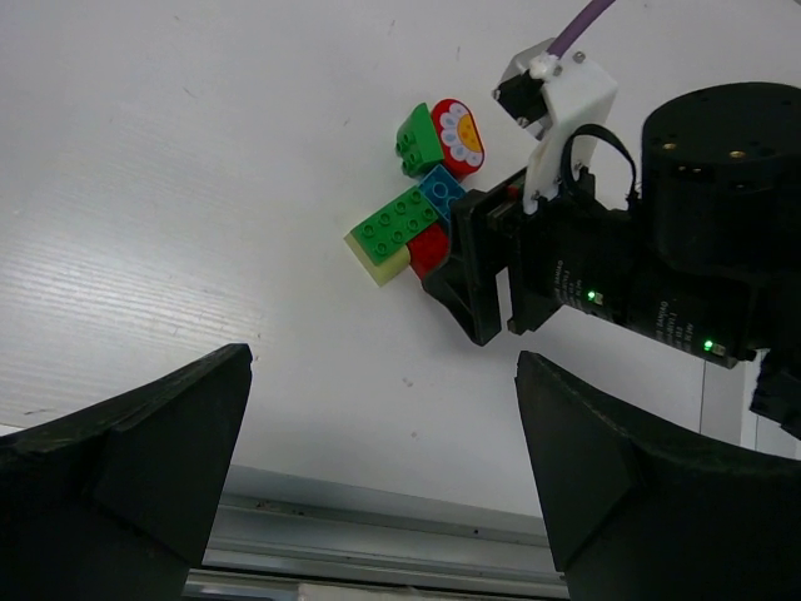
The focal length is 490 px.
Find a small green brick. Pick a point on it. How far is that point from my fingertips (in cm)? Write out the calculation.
Where the fingertips would meet: at (380, 360), depth ≈ 14.9 cm
Small green brick: at (409, 213), depth ≈ 36.9 cm
Forward = object depth - fingertip depth = 36.9 - 14.9 = 22.0 cm
Right of the fingertips ≈ 1.3 cm
Down from the fingertips ≈ -8.5 cm
Distance = sqrt(forward^2 + right^2 + down^2) = sqrt(22.0^2 + 1.3^2 + (-8.5)^2) = 23.6 cm
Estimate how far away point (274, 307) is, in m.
0.354
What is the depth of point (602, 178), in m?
0.481
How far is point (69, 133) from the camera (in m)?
0.319
